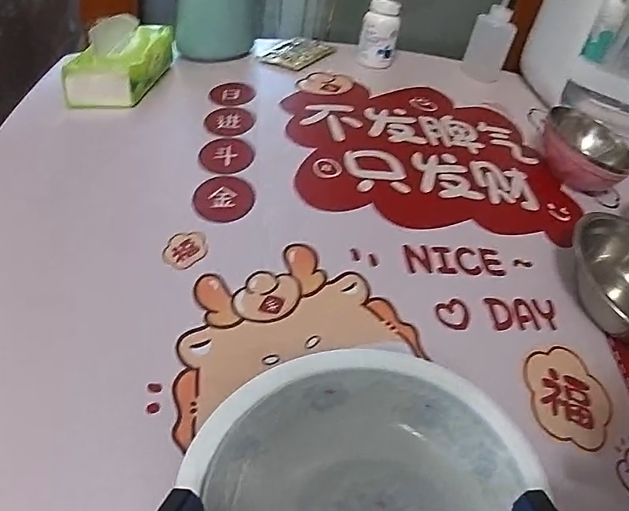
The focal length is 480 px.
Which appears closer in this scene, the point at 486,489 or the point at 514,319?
the point at 486,489

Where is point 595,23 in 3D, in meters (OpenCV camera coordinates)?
(0.386, -0.370, 0.549)

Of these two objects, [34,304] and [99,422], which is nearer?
[99,422]

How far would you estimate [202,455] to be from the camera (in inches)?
9.45

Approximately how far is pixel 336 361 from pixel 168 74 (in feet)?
1.592

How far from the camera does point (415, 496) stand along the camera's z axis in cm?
23.9

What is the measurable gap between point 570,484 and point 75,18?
0.916 meters

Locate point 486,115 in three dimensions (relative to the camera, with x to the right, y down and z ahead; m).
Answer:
(0.227, -0.203, 0.605)

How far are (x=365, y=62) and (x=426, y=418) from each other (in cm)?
54.6

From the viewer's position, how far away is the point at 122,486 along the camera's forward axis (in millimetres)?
241

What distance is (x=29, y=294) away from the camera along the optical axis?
0.331m

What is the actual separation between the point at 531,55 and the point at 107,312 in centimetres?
72.0

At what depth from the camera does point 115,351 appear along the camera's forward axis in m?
0.304

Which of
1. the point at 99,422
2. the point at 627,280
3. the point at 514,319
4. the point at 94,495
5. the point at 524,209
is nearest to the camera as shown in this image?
the point at 94,495

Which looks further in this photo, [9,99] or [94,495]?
[9,99]

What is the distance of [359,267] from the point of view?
377mm

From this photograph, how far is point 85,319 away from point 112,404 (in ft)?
0.247

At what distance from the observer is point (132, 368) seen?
0.972 ft

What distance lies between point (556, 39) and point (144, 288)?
0.658 metres

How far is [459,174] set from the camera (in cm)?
49.0

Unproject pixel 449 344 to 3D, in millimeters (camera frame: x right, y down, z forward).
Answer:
(99, 63, 335)

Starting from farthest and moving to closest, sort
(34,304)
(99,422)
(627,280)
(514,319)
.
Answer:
(627,280)
(514,319)
(34,304)
(99,422)

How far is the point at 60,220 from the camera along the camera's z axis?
38.9 cm
